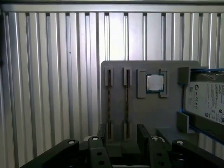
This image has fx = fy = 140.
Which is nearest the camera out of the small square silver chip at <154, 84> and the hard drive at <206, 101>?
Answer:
hard drive
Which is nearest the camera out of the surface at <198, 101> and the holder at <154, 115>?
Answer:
surface at <198, 101>
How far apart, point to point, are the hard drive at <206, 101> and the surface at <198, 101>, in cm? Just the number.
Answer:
1.9
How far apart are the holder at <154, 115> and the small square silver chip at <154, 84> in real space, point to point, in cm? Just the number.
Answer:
7.0
